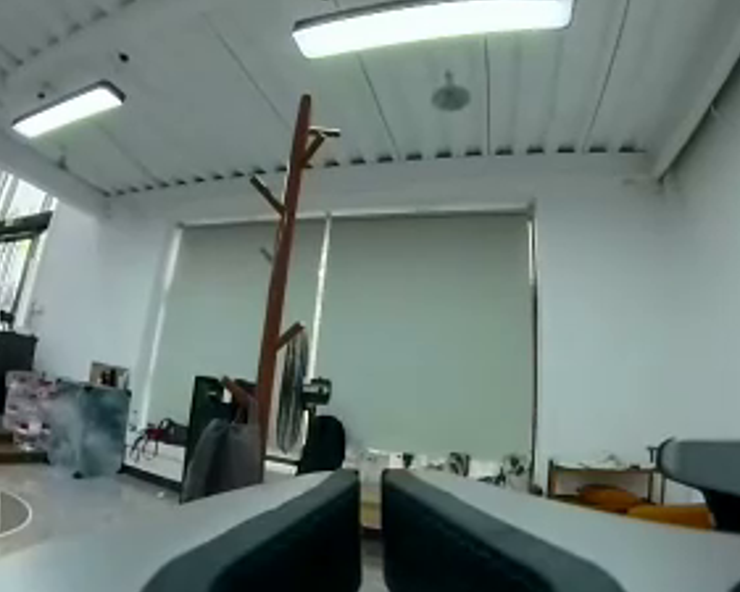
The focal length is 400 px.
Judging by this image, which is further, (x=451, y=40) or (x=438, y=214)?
(x=438, y=214)

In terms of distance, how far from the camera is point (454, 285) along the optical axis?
310.2cm

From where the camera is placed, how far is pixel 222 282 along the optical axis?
12.087 feet

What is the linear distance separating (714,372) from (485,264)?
5.881 ft

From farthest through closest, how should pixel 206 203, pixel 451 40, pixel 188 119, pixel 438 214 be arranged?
pixel 206 203, pixel 438 214, pixel 188 119, pixel 451 40

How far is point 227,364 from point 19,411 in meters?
2.110

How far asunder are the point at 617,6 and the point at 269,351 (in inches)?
87.99

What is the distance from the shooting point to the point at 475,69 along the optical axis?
6.924 ft

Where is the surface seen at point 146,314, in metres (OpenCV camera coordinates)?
(-2.191, 0.193, 3.607)

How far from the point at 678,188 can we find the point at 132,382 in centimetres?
495.8

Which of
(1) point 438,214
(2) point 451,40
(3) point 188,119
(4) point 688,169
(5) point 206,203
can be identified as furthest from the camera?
(5) point 206,203

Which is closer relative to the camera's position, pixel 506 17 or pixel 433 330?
pixel 506 17

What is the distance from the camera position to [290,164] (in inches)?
32.64

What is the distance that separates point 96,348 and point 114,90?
9.162 ft

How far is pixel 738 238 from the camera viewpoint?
5.815ft

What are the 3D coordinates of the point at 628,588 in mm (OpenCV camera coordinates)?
(49, 57, 59)

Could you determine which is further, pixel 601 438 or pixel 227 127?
pixel 227 127

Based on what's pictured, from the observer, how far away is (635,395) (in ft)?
7.879

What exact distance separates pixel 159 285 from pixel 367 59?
2956 millimetres

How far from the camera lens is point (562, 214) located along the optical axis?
111.65 inches

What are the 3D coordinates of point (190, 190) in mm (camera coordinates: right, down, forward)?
(-1841, -1073, 3801)

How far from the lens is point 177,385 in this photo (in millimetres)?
3523

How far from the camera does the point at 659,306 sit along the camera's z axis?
8.112 feet
